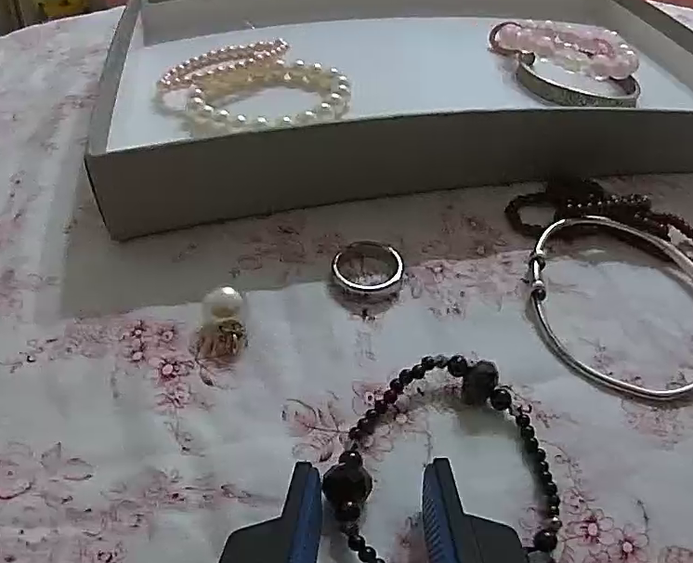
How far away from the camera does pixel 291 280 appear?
0.570 ft

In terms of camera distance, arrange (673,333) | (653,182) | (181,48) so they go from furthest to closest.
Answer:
(181,48) > (653,182) > (673,333)

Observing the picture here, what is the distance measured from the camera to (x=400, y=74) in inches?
10.79

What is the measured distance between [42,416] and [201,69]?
0.202 meters

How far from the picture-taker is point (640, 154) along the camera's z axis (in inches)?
8.28

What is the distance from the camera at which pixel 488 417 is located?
14.1 centimetres

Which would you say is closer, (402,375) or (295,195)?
(402,375)

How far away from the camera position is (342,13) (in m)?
0.330

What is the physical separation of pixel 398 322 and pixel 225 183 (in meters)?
0.071

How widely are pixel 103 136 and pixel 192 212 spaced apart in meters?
0.047

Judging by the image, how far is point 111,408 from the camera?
0.461ft

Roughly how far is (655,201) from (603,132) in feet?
0.129

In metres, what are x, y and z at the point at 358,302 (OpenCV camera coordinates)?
(0.003, 0.006, 0.168)

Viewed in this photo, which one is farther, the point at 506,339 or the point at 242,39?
the point at 242,39

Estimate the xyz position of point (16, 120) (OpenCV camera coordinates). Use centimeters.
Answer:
(-17.2, -8.7, 25.5)

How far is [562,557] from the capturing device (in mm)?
114

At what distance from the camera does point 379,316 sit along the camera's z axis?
0.164m

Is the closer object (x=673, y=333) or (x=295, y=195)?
(x=673, y=333)

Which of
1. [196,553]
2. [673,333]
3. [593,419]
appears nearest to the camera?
[196,553]

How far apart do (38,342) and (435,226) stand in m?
0.134

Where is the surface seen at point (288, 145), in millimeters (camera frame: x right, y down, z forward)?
(-18, -43, 175)

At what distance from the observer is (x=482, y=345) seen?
157 millimetres

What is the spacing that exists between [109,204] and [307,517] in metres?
0.125
